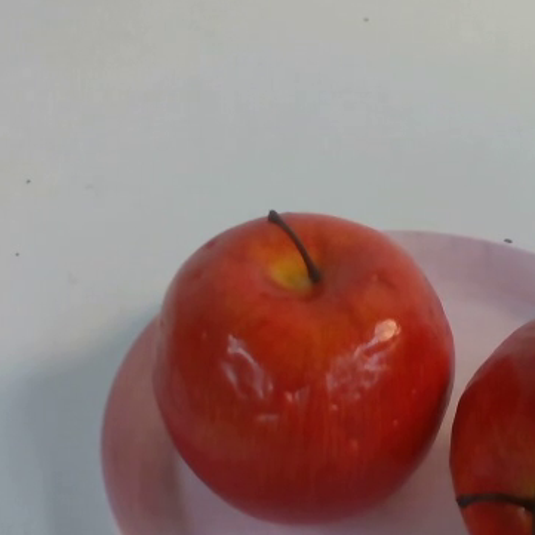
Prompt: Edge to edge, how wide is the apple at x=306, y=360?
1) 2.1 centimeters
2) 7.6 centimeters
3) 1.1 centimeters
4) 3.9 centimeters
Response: 2

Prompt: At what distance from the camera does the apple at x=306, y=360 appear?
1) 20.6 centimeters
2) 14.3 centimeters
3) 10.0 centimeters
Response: 1

